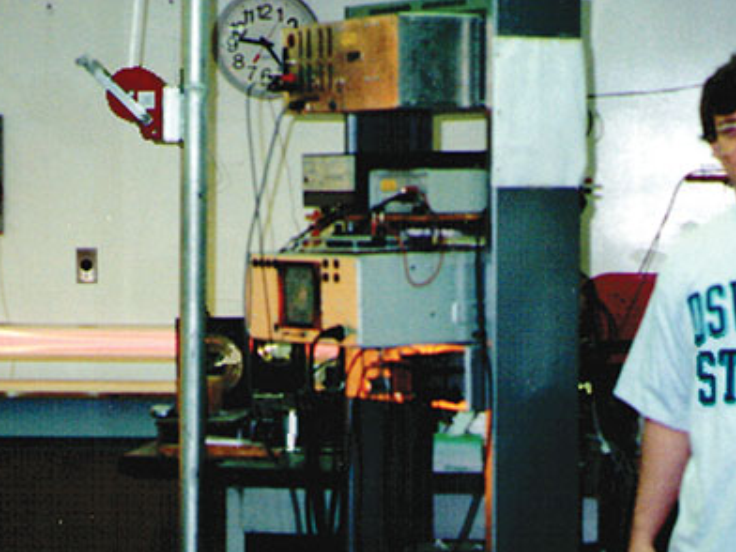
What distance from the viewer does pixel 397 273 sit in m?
3.05

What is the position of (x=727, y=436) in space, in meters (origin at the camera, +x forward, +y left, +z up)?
(2.39, -0.59, -0.27)

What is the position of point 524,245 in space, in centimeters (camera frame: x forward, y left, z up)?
(275, -30, 6)

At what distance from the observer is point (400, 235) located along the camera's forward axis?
3250 millimetres

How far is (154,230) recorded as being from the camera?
5639 mm

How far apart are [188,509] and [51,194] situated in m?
2.66

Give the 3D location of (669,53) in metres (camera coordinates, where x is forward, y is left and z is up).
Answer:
(5.51, -1.13, 0.83)

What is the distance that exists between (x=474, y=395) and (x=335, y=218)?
2.86ft

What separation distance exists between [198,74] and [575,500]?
130cm

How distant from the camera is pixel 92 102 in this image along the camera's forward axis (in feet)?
18.6

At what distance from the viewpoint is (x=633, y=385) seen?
2.59m

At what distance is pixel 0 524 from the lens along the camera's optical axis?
202 inches

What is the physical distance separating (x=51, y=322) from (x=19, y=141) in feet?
2.39

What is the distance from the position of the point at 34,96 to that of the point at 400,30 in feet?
10.5

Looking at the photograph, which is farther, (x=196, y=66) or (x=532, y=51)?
(x=196, y=66)

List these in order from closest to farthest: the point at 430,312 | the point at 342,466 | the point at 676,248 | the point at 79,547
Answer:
1. the point at 676,248
2. the point at 430,312
3. the point at 342,466
4. the point at 79,547

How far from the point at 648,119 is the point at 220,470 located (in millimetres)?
2333

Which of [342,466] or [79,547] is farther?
[79,547]

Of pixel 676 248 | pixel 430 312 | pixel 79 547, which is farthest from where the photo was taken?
pixel 79 547

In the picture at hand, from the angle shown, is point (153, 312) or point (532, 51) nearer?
point (532, 51)

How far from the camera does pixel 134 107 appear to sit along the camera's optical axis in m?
3.29

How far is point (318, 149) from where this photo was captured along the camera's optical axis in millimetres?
5625

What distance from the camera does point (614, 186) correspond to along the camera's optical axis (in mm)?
5518
